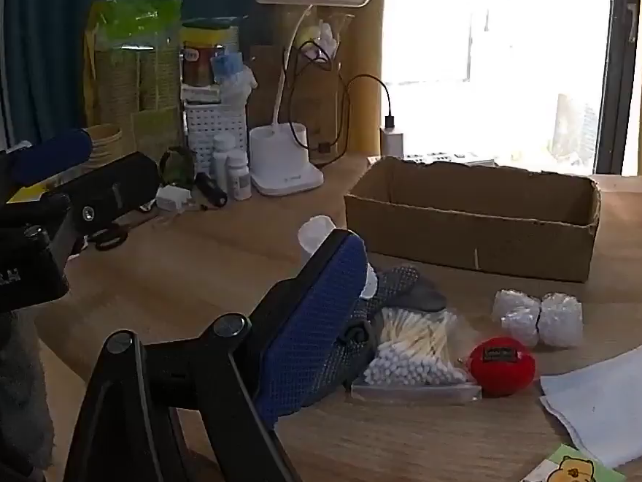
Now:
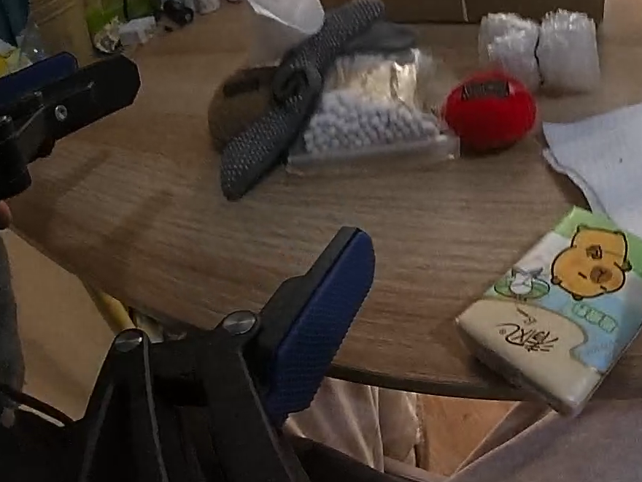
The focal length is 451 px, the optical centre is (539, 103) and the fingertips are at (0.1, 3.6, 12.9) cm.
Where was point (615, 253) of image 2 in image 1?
[586, 473]
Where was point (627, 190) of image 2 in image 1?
[596, 430]
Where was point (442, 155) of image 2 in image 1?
[468, 397]
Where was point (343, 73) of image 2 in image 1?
[393, 327]
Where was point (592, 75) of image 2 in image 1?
[578, 338]
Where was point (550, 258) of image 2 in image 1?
[546, 475]
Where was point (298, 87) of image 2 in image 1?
[358, 335]
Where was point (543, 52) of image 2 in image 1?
[542, 325]
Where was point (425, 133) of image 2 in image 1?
[456, 380]
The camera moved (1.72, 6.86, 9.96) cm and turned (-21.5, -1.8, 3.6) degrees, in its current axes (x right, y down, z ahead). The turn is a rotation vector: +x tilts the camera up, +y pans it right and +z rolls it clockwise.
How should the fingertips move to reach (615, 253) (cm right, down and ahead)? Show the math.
Same point in image 1: (586, 473)
Lens distortion: too large to triangulate
Depth ≈ 14.3 cm
Right of the camera ≈ 2.5 cm
Down from the camera ≈ 5.0 cm
From the fingertips = (right, down, depth) − fingertips = (2.5, 5.0, 14.3) − (0.1, 3.6, 12.9) = (2.4, 1.4, 1.4) cm
Would the fingertips close on that exact spot? maybe
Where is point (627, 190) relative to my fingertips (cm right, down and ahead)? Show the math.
Same point in image 1: (596, 430)
Lens distortion: too large to triangulate
Depth ≈ 19.3 cm
Right of the camera ≈ 3.9 cm
Down from the camera ≈ 3.8 cm
From the fingertips = (right, down, depth) − fingertips = (3.9, 3.8, 19.3) − (0.1, 3.6, 12.9) = (3.8, 0.2, 6.4) cm
Would the fingertips close on that exact spot? no
